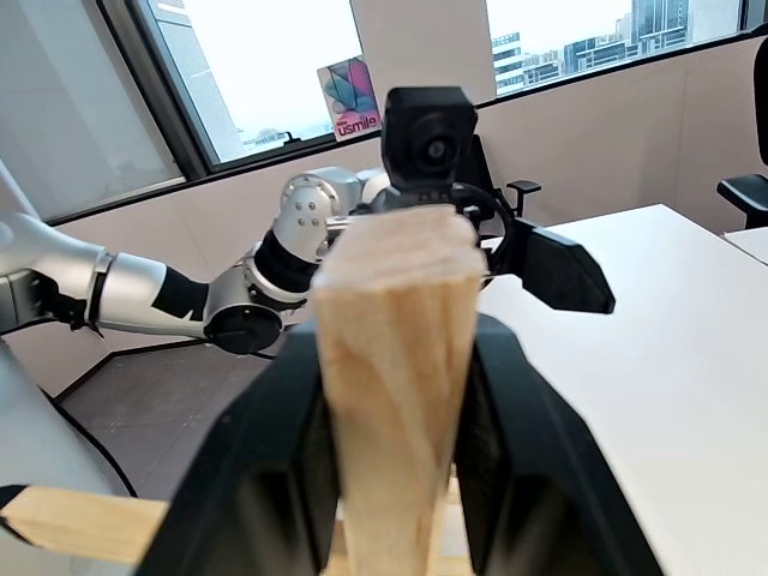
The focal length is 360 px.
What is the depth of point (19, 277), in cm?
26.7
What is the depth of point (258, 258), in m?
0.309
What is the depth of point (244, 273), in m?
0.320
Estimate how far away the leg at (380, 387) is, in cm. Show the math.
Real size ~ 2.5 cm
Opposite edges: (322, 377), (462, 401)
Size in pixels = sqrt((462 - 322)**2 + (401 - 377)**2) = 142 px
Distance = focal length * real size / size in pixels = 360 * 2.5 / 142 = 6.3 cm
